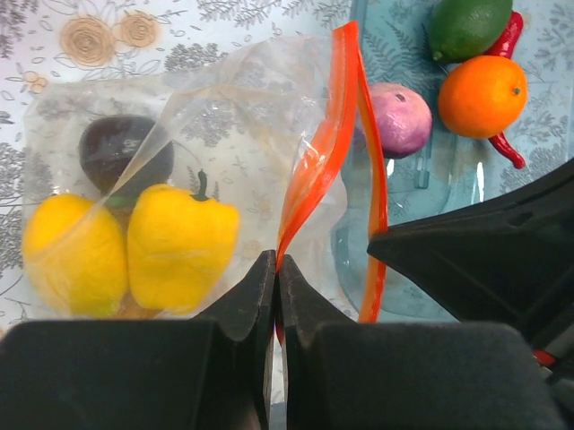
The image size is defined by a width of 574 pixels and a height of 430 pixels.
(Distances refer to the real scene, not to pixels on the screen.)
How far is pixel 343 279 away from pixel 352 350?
0.336 metres

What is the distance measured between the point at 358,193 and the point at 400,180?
50 mm

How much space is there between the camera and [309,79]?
0.333 metres

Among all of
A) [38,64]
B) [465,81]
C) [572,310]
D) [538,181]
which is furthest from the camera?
[465,81]

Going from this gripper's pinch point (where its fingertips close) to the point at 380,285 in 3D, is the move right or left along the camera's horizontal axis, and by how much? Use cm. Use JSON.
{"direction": "right", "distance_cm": 6.1}

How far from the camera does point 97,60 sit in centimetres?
28.4

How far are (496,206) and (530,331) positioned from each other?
0.055 meters

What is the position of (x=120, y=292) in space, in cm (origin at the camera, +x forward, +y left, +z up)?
(22.9, 10.4, -4.9)

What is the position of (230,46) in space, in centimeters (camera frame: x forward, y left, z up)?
(31.3, 4.4, 15.4)

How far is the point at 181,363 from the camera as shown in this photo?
0.030 m

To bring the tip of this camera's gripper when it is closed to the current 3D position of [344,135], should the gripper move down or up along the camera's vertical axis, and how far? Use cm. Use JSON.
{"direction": "up", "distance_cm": 5.0}

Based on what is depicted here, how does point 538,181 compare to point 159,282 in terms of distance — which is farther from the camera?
point 159,282

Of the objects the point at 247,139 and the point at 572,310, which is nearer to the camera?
the point at 572,310

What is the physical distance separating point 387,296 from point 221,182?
21.0cm

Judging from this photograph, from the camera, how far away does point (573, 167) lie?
142mm

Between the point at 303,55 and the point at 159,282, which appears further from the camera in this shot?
the point at 303,55

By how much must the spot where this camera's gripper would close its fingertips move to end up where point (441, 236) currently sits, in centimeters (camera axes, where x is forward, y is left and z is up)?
(1.9, -7.9, 0.9)

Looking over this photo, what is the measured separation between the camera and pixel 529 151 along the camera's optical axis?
0.418 meters

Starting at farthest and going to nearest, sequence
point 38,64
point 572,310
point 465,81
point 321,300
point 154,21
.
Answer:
point 465,81 → point 154,21 → point 38,64 → point 572,310 → point 321,300

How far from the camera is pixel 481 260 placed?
160mm

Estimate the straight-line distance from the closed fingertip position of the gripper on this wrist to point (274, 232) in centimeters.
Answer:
18.6

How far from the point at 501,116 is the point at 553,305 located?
0.233 metres

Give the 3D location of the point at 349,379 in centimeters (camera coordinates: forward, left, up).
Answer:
(2.9, -0.6, -1.3)

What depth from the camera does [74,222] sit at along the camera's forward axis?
0.223 meters

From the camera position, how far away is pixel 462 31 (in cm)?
32.0

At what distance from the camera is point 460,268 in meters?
0.168
